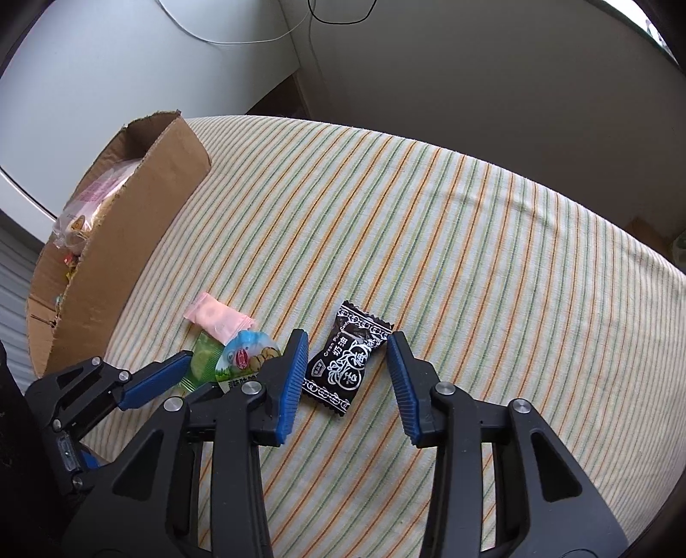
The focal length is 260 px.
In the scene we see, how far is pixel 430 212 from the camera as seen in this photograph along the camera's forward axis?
0.491ft

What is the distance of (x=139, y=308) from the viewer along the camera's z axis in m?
0.160

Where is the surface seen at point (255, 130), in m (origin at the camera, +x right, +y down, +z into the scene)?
(-0.083, -0.131, 0.213)

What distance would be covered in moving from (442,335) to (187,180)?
0.219 m

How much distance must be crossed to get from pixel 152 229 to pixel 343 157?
0.161 meters

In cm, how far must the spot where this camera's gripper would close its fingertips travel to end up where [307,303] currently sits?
3.1

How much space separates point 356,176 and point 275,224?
0.063m

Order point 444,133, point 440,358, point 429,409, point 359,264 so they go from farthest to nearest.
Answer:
point 444,133, point 359,264, point 440,358, point 429,409

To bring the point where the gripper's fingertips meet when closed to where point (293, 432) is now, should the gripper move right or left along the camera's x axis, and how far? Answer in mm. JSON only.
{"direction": "left", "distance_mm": 27}

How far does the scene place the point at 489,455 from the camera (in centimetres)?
9.3

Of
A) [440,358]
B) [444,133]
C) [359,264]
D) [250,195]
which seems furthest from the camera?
[444,133]

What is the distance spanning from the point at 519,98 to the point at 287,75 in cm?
52.9

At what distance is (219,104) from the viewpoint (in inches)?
15.95

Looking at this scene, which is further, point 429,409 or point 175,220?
point 175,220

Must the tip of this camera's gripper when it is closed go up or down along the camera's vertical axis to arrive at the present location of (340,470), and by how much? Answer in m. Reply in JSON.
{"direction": "down", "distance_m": 0.061}

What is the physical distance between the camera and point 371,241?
14.9 centimetres

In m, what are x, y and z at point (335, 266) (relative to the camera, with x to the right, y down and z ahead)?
(-0.005, -0.003, 0.147)

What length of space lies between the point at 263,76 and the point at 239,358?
602 mm

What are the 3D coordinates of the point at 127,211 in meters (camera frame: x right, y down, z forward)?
(-0.155, -0.043, 0.138)

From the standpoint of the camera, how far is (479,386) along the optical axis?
10.9cm

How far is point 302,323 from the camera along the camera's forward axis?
137mm

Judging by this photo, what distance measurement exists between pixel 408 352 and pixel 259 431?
0.064m

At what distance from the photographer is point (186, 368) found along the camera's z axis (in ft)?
0.432

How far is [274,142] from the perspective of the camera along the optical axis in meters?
0.200

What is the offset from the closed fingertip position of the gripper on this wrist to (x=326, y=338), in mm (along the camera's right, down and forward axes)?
(-10, -3, 3)

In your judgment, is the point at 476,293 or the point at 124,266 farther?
the point at 124,266

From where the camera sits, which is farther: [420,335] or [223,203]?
[223,203]
